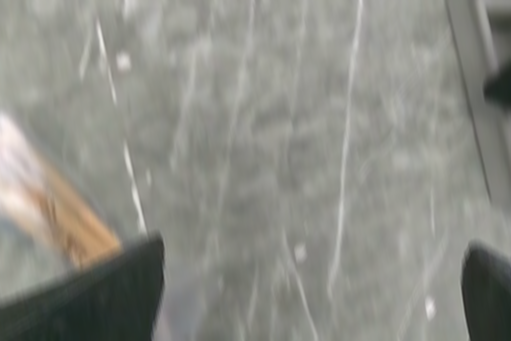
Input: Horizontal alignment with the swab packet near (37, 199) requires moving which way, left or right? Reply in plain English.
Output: From the hand's current position, the swab packet near (37, 199) is to the left.
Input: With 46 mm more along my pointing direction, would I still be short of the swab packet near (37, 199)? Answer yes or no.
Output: yes
